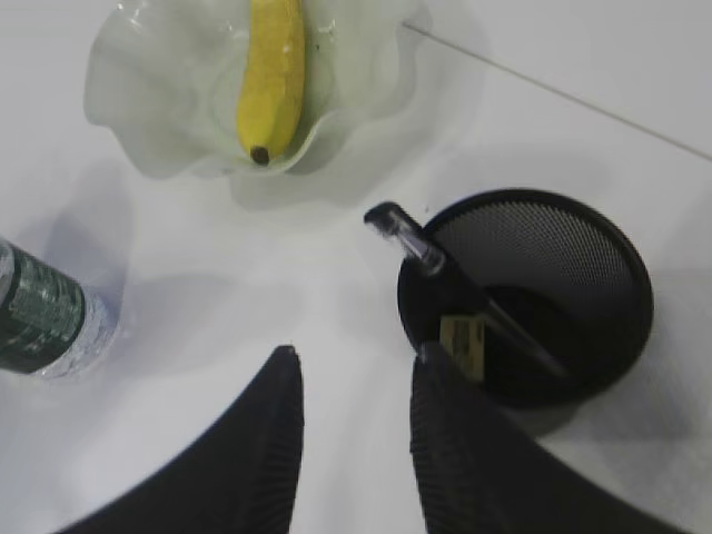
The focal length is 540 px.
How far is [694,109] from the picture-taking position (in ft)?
1.046

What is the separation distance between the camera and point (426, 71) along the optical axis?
37.5 centimetres

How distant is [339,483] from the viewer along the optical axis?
0.878 ft

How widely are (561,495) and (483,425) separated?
0.061ft

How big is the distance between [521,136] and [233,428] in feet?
0.965

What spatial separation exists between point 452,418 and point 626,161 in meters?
0.275

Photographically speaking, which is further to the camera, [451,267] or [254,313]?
[254,313]

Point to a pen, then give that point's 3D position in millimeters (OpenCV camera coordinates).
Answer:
[445,279], at (33, 13, 207)

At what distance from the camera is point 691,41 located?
0.341 m

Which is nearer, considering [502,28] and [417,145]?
[417,145]

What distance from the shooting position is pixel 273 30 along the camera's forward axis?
0.374m

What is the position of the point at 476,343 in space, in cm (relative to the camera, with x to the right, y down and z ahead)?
(5.6, 4.6, 25.8)

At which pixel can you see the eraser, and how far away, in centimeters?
[467,348], 25.7 centimeters

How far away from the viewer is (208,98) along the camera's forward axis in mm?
404

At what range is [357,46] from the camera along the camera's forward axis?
0.385 m

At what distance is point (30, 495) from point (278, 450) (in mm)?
285

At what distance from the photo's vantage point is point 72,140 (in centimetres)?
41.6

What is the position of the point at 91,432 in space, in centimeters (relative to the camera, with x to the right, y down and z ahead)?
(-14.8, 10.4, 30.7)

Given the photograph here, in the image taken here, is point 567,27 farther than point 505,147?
Yes
